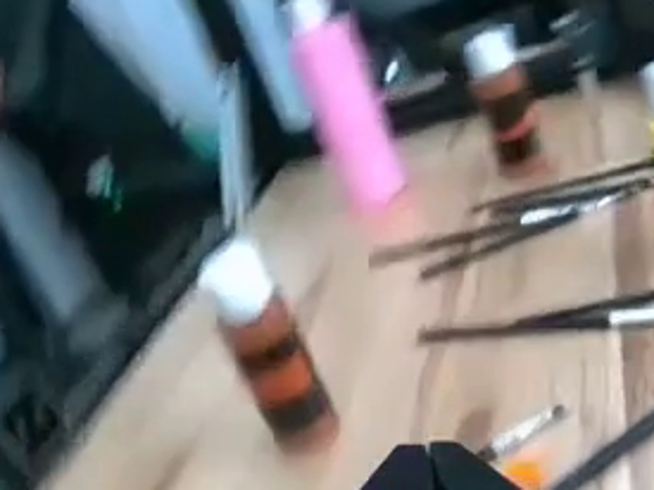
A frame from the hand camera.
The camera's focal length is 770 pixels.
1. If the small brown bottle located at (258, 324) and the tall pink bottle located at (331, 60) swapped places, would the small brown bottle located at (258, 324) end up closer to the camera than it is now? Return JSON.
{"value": "no"}
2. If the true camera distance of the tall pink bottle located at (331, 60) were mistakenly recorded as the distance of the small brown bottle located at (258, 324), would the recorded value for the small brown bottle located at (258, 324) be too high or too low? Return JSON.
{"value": "too high"}
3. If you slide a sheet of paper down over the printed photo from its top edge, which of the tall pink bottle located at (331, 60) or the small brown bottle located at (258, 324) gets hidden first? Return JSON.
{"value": "the tall pink bottle"}
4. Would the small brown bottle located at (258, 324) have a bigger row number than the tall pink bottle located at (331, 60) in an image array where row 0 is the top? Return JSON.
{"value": "yes"}
